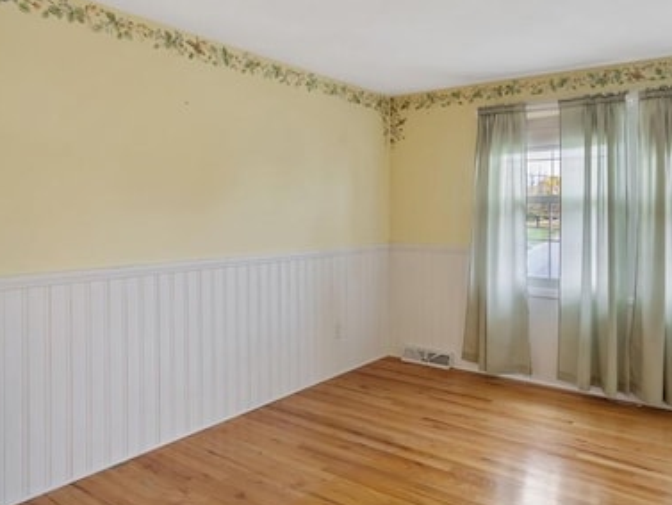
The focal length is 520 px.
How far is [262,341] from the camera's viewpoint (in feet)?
12.0

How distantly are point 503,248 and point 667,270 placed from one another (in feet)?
3.72

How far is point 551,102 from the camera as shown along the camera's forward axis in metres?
3.61

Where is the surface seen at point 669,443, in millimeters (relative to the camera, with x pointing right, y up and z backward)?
(1894, -1080, -2805)

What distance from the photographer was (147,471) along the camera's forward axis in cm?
280

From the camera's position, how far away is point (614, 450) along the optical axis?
2.75 m

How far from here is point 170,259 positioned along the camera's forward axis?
3071 mm

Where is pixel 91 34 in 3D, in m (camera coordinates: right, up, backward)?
(-1.20, 1.08, -2.65)

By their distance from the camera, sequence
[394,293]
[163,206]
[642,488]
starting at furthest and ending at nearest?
[394,293] → [163,206] → [642,488]

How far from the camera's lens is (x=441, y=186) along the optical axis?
14.1 ft

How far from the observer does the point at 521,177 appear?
380 cm

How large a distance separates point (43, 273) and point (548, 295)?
3212 mm

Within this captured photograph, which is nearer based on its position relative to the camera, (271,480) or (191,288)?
(271,480)

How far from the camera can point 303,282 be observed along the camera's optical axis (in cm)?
392

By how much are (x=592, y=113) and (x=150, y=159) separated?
2873mm

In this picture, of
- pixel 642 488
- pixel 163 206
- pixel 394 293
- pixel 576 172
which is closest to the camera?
pixel 642 488

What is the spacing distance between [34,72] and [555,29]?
2628mm

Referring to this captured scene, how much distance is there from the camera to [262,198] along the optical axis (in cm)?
358

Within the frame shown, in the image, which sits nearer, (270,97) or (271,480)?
(271,480)

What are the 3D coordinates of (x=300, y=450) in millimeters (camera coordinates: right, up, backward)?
(-181, -1082, -2949)

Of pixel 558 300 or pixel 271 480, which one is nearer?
pixel 271 480

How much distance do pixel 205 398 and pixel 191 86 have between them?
1.87 m

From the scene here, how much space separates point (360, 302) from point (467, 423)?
4.97ft
